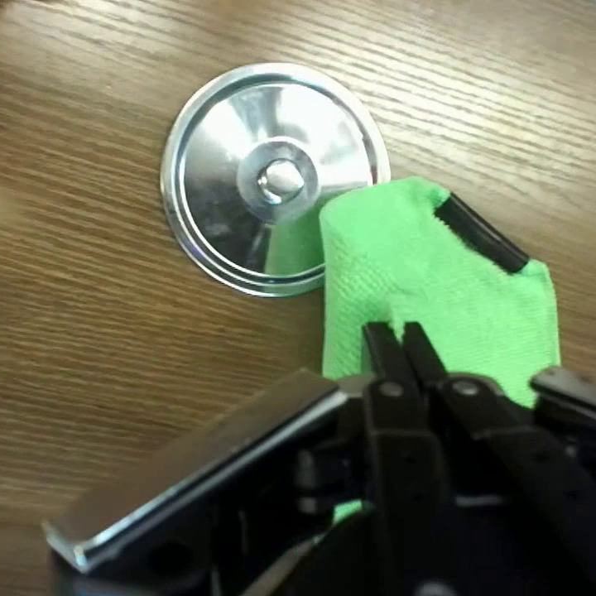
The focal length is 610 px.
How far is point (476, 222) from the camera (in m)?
0.282
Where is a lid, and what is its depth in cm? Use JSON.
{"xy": [215, 190], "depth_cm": 27.1}
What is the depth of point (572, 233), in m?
0.306
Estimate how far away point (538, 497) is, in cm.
9.0
